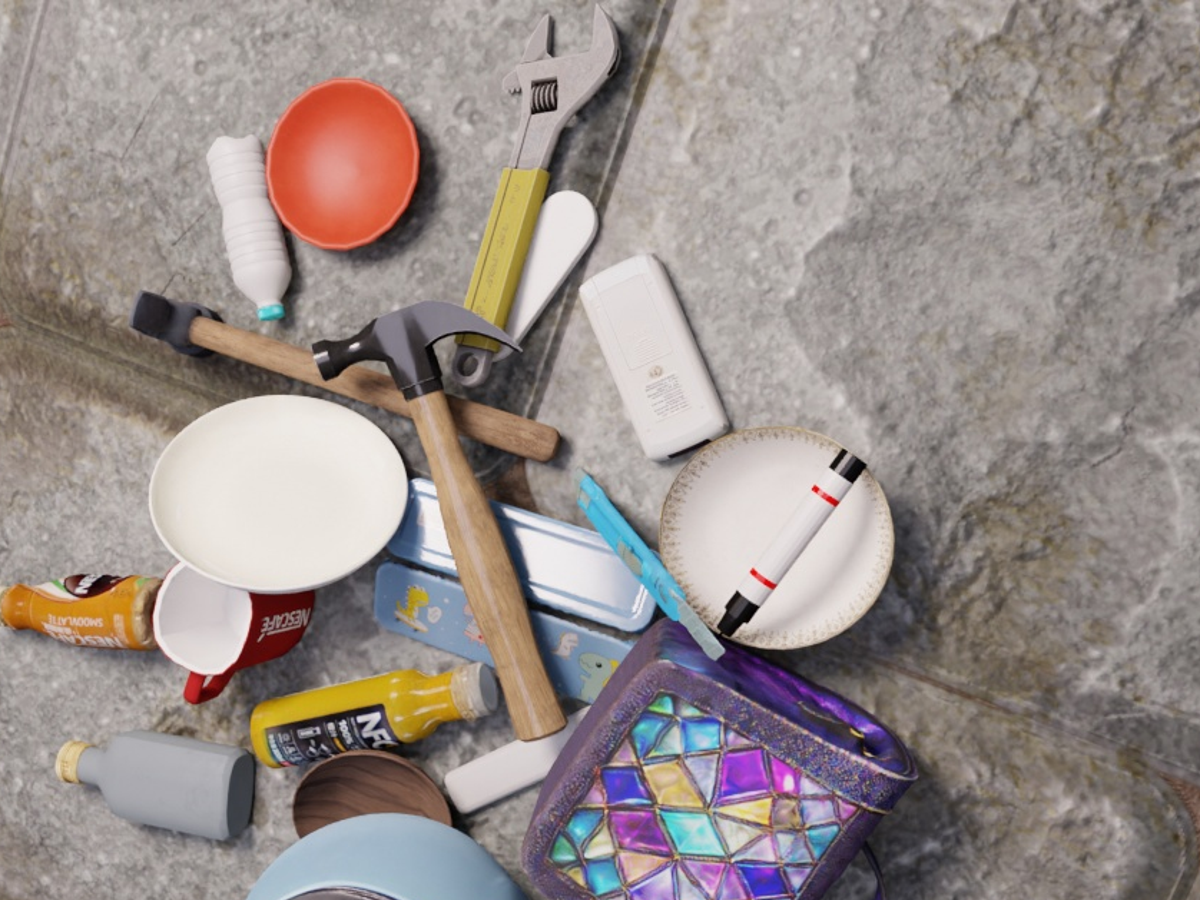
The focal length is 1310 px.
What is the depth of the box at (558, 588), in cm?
93.7
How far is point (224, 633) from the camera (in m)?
0.94
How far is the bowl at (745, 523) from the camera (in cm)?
85.8
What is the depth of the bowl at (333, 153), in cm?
96.0
